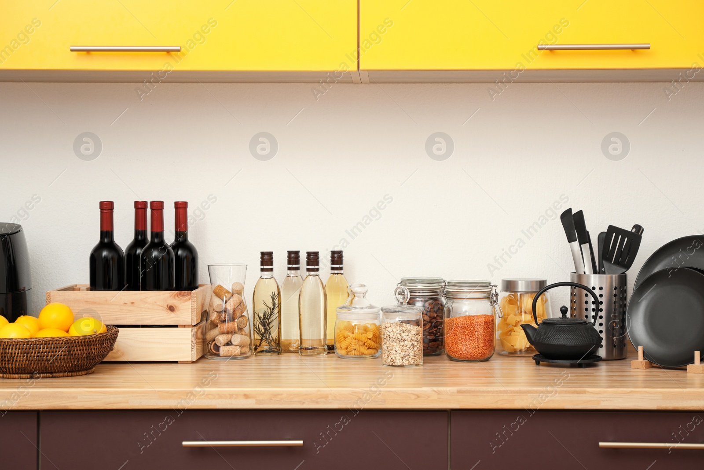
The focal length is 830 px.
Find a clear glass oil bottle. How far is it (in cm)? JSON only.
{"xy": [313, 309], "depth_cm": 180.9}
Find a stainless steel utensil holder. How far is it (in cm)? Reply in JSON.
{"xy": [605, 310], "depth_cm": 173.6}
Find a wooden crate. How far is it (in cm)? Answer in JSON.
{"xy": [145, 315], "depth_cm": 171.3}
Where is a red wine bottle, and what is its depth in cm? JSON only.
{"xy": [107, 255], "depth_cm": 177.2}
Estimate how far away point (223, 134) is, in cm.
194.0
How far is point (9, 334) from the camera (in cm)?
157.0
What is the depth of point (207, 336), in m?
1.770
